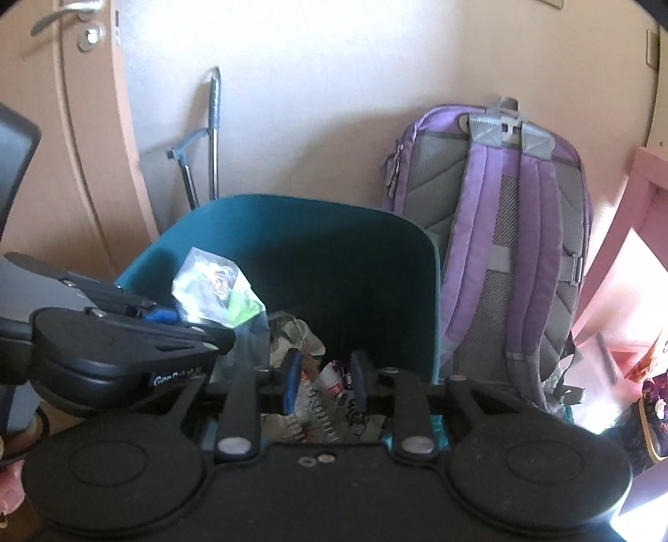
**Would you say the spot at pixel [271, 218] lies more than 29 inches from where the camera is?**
no

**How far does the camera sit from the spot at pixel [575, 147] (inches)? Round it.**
~15 inches

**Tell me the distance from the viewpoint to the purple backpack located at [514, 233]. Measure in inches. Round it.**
~14 inches

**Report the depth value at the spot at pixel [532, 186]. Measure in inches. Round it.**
~13 inches

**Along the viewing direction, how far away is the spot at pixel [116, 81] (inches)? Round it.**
~14 inches

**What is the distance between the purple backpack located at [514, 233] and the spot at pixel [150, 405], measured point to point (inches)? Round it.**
~17 inches

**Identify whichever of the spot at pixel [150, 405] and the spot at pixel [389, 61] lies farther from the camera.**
the spot at pixel [389, 61]

